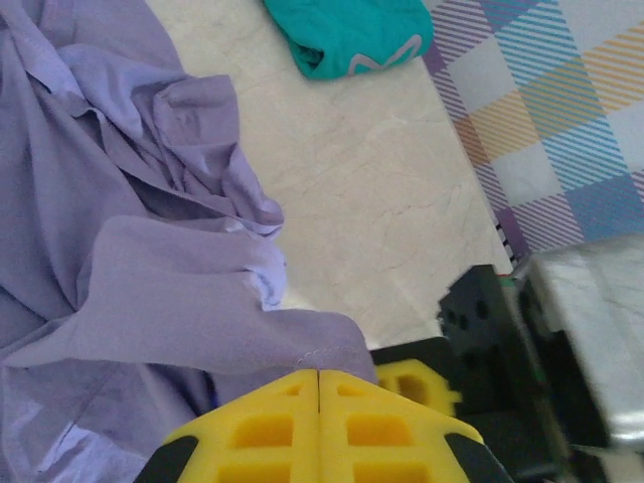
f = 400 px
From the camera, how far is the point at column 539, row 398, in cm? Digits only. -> 12
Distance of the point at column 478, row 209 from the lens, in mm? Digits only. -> 608
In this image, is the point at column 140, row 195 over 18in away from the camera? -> no
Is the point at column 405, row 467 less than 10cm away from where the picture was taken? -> yes
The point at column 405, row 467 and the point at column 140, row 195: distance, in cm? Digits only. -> 32
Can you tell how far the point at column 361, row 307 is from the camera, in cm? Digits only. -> 45
